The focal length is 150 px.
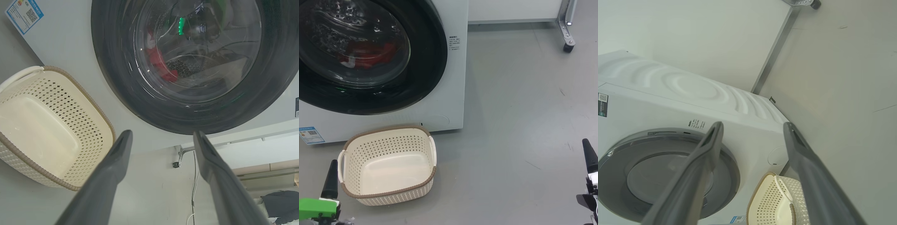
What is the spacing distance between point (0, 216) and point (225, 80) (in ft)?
1.940

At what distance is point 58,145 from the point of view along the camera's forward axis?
18.97 inches

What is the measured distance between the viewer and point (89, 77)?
0.447m

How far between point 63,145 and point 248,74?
21.72 inches

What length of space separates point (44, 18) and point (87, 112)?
256 mm

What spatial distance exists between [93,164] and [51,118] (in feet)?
0.659

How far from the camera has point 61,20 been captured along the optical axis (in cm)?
37.0

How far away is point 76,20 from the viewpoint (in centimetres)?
36.4

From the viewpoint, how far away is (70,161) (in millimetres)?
441

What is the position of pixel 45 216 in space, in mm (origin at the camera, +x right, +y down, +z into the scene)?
(-265, 267, 405)

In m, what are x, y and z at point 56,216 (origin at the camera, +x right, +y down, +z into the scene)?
(-0.251, 0.279, 0.426)

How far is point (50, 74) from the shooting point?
1.304 feet

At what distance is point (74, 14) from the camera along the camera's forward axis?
1.172ft

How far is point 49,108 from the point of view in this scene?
1.523 ft

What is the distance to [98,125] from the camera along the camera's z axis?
1.545 feet

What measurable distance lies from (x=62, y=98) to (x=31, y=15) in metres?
0.210

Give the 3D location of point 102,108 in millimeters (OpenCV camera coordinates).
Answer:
(-148, -12, 504)

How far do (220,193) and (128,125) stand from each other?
0.473 m
